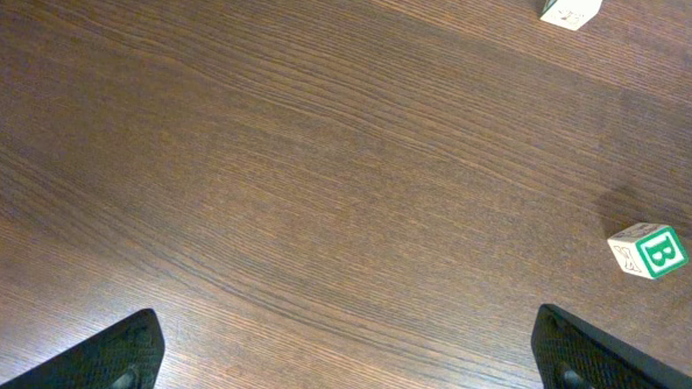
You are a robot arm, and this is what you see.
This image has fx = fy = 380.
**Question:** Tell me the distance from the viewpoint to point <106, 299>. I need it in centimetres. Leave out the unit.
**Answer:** 31.8

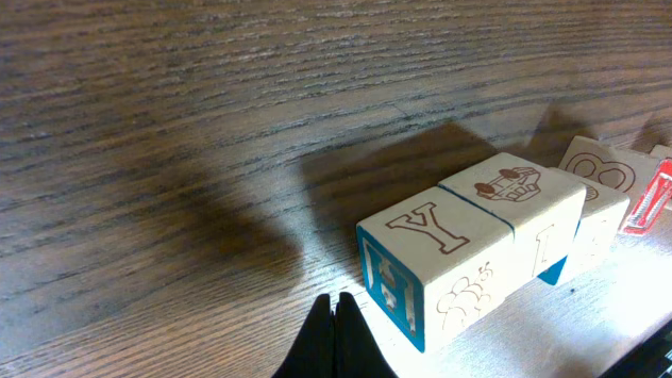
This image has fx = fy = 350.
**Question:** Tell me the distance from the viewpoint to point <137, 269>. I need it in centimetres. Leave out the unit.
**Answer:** 7.7

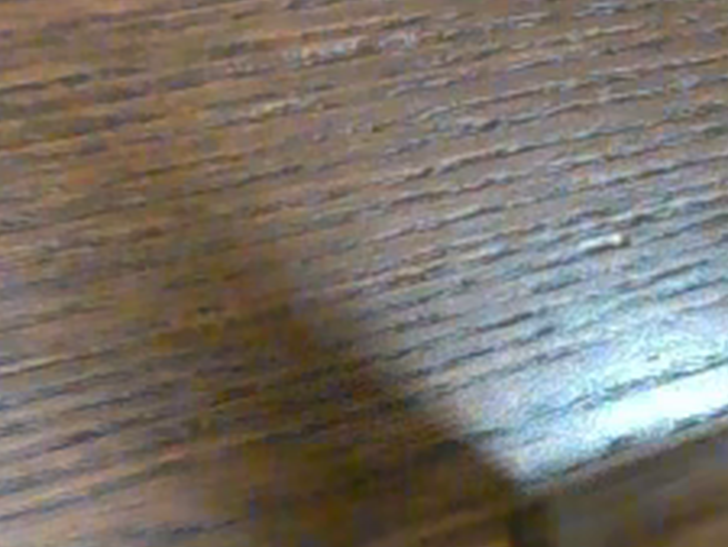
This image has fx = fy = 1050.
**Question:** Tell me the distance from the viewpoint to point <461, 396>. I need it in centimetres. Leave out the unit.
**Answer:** 9.0

